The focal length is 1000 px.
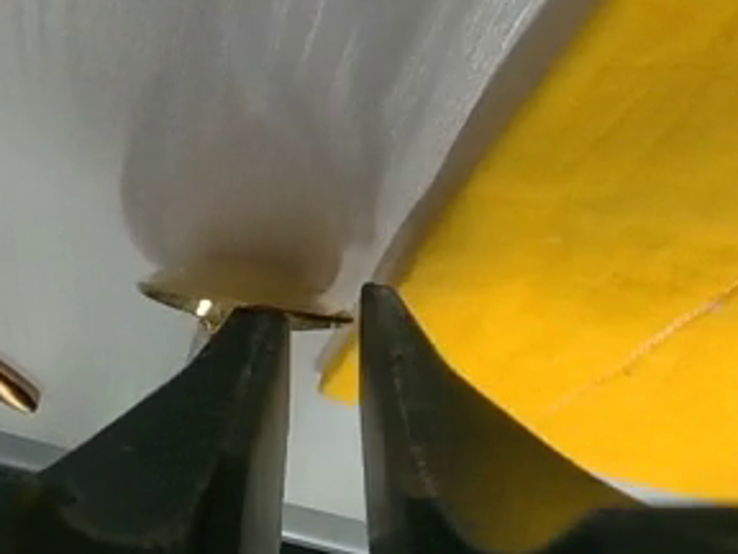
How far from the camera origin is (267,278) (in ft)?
0.56

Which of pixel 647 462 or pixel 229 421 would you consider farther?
pixel 647 462

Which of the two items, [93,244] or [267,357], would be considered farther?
[93,244]

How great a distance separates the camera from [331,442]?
240 millimetres

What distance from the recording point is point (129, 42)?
12.1 centimetres

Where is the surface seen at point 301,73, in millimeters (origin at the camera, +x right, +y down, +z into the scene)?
(-8, -25, 121)

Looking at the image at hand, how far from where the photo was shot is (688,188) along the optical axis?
126mm

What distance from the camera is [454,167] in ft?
0.44

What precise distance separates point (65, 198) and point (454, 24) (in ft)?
0.25

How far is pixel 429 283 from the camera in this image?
0.520 ft

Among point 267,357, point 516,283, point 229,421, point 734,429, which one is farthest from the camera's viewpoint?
point 734,429

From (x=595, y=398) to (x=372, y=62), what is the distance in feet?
0.31

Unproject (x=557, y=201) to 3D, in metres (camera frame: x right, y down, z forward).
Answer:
(0.025, -0.010, 0.133)

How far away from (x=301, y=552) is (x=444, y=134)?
0.23m

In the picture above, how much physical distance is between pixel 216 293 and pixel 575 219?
70 millimetres

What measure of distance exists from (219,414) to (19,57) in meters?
0.06

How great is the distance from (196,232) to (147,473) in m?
0.08

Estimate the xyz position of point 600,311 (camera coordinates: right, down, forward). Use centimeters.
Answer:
(3.6, 0.5, 15.8)

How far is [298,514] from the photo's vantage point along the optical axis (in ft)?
0.98

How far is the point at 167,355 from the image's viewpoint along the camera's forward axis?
208 mm

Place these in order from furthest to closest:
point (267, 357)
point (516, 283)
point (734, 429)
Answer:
1. point (734, 429)
2. point (516, 283)
3. point (267, 357)

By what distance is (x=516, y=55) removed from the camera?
0.11 m

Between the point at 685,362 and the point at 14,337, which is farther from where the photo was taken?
the point at 14,337
